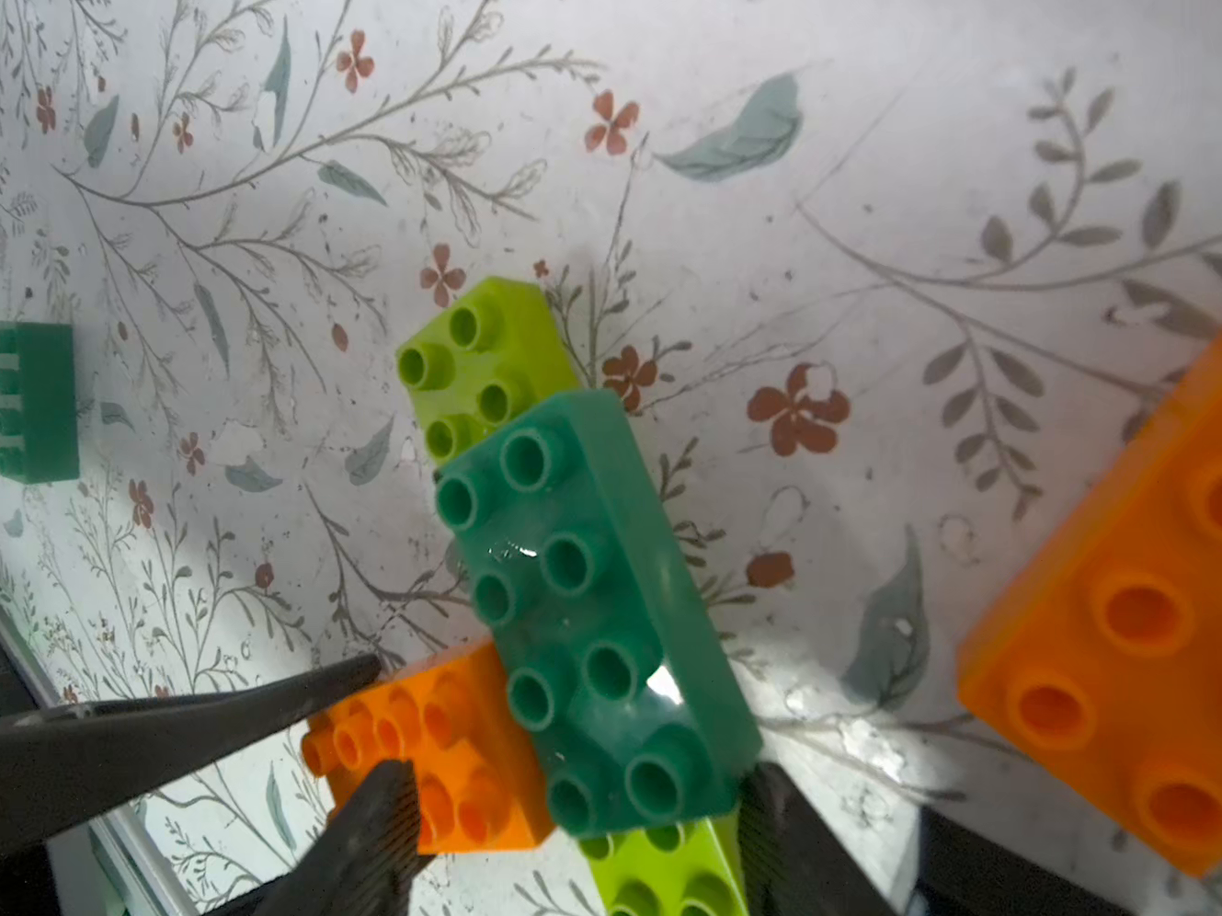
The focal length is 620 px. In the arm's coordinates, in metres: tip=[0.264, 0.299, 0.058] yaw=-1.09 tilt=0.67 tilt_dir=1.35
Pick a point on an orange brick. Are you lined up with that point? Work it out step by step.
Orange brick: at (456, 752)
Where the gripper would land, going straight down: (613, 768)
Error right in the picture ~ -0.031 m
Error up in the picture ~ -0.004 m
Picture right, in the arm's axes = (cos(yaw), sin(yaw)) = (cos(-1.09), sin(-1.09)) = (0.462, -0.887)
Picture up, in the arm's axes = (-sin(yaw), cos(yaw)) = (0.887, 0.462)
Move = error right * picture right + error up * picture up = -0.031 * (0.462, -0.887) + (-0.004) * (0.887, 0.462) = (-0.018, 0.026) m
Goal = tip + move = (0.264, 0.299) + (-0.018, 0.026) = (0.246, 0.325) m
Length of the move = sqrt((-0.018)**2 + 0.026**2) = 0.032 m
Lined up (within 0.02 m)? 0.032 >= 0.02, so no
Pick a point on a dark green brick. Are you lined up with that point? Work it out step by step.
Dark green brick: at (591, 597)
Where the gripper would land, going straight down: (613, 768)
Error right in the picture ~ -0.003 m
Error up in the picture ~ 0.027 m
Picture right, in the arm's axes = (cos(yaw), sin(yaw)) = (cos(-1.09), sin(-1.09)) = (0.462, -0.887)
Picture up, in the arm's axes = (-sin(yaw), cos(yaw)) = (0.887, 0.462)
Move = error right * picture right + error up * picture up = -0.003 * (0.462, -0.887) + 0.027 * (0.887, 0.462) = (0.023, 0.015) m
Goal = tip + move = (0.264, 0.299) + (0.023, 0.015) = (0.287, 0.314) m
Length of the move = sqrt(0.023**2 + 0.015**2) = 0.027 m
Lined up (within 0.02 m)? 0.027 >= 0.02, so no
